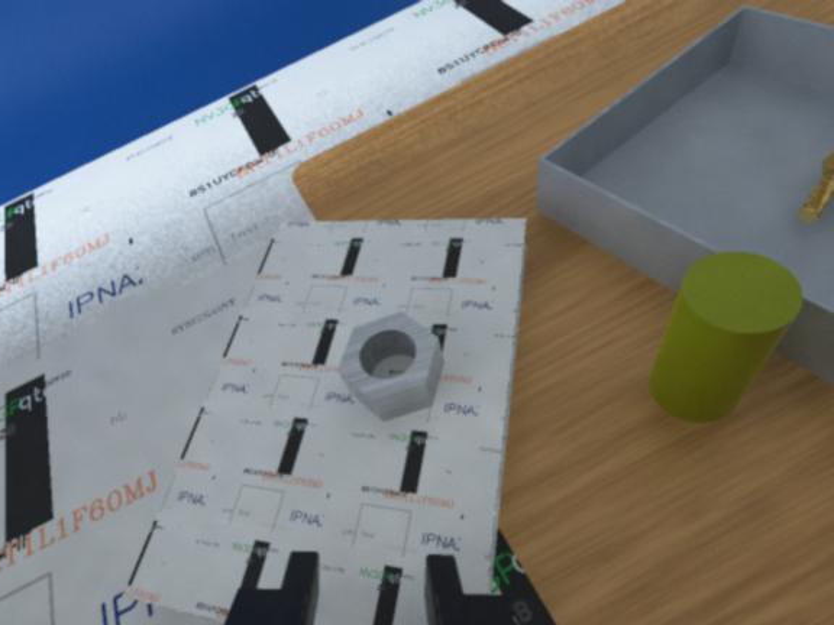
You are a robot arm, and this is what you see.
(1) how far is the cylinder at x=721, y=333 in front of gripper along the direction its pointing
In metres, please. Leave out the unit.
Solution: 0.01
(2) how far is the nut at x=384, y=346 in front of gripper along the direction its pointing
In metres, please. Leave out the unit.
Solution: 0.08
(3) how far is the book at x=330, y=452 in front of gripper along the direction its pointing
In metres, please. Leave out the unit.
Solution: 0.05
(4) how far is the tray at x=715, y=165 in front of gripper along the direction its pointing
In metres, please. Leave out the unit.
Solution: 0.14
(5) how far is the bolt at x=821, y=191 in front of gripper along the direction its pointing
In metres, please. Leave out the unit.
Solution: 0.10
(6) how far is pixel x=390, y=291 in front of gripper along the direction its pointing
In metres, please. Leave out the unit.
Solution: 0.11
